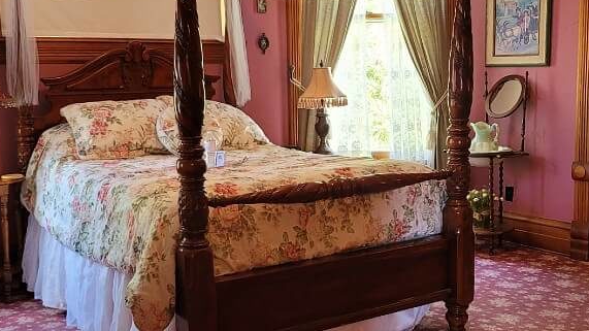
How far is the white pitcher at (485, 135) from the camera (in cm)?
531.2
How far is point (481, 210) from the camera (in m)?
5.309
